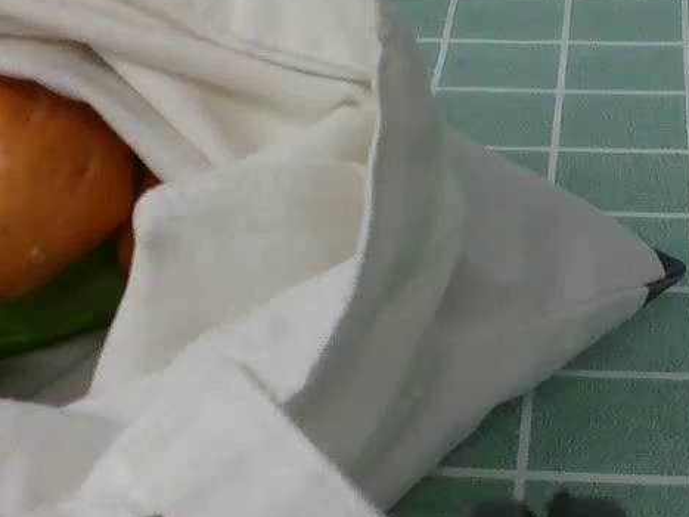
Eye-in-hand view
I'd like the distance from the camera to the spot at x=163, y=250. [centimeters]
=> 24 cm.
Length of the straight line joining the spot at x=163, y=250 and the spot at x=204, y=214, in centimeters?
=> 1 cm.
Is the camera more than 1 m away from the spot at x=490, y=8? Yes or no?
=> No.
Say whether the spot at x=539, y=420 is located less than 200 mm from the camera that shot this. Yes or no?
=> No.
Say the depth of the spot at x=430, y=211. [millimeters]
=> 239 mm.
